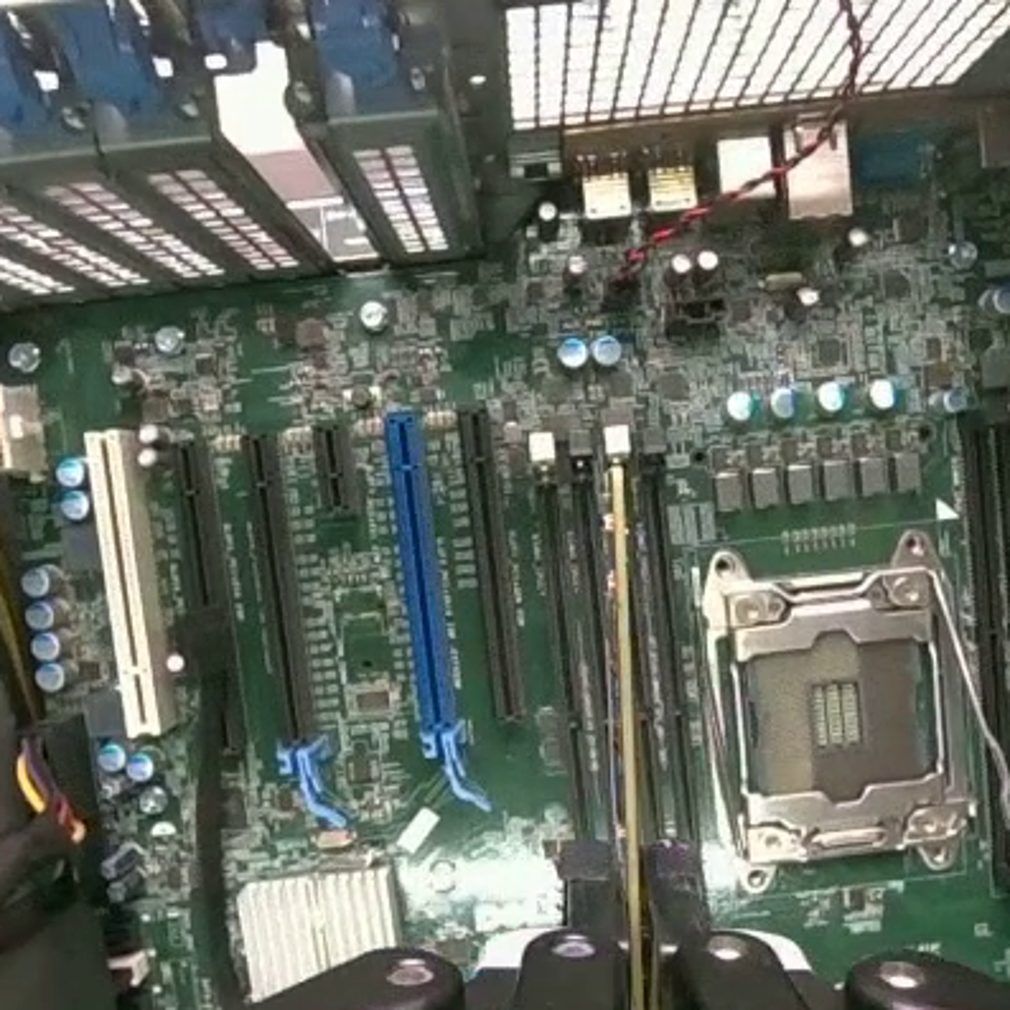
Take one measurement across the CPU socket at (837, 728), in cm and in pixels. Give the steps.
Physical size: about 8.2 cm
Edges: (824, 576), (848, 852)
Size in pixels = sqrt((848 - 824)^2 + (852 - 576)^2) = 277 px
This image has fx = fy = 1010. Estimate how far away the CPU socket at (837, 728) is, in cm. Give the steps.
Distance = focal length * physical size / size in pixels = 1010 * 8.2 / 277 = 29.9 cm
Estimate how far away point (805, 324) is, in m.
0.29
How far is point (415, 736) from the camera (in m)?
0.30
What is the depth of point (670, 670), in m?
0.29
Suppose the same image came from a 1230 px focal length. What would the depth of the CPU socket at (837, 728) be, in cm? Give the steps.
Distance = focal length * physical size / size in pixels = 1230 * 8.2 / 277 = 36.4 cm
